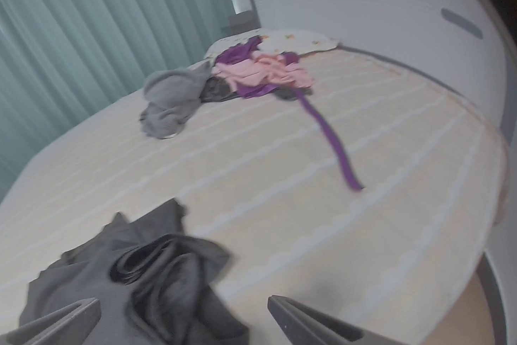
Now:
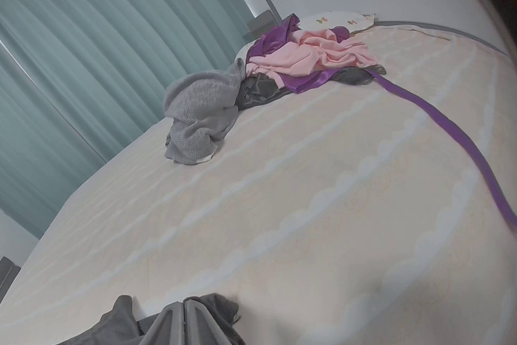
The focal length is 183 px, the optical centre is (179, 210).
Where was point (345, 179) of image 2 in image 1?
[247, 155]
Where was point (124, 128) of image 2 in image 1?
[92, 96]
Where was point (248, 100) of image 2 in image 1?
[208, 96]
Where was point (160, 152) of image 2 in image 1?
[133, 125]
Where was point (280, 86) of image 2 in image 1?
[233, 90]
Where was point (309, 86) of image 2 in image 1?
[253, 95]
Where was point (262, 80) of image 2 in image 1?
[221, 83]
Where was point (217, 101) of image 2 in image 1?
[185, 95]
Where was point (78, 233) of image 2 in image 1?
[58, 187]
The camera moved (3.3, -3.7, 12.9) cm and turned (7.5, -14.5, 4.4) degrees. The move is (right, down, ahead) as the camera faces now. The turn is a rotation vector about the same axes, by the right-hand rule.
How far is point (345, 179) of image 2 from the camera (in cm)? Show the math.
In image 1: (247, 155)
Lens distortion: too large to triangulate
Depth ≈ 11.3 cm
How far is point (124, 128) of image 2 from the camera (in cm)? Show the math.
In image 1: (92, 96)
Lens distortion: too large to triangulate
Depth ≈ 143.9 cm
